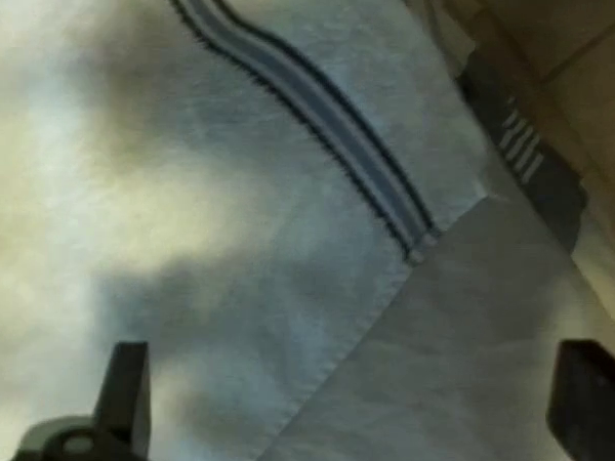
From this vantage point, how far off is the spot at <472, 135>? 30.0 cm.
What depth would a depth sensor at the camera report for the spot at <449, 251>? 30.0 cm.
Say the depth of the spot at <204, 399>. 28.9 cm.
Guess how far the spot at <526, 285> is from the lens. 31.3 cm.
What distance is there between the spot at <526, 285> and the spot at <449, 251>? 3.7 cm.
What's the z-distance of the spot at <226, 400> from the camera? 29.0 cm.
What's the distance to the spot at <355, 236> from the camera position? 28.5 cm.
